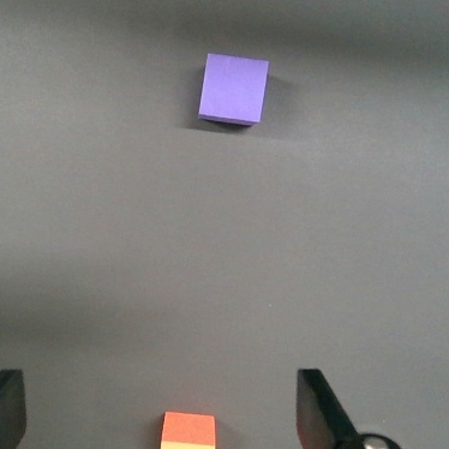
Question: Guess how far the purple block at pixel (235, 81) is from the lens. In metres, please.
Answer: 0.453m

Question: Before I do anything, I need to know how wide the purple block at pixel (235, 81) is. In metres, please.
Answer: 0.059m

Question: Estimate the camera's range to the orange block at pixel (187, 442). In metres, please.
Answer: 0.512m

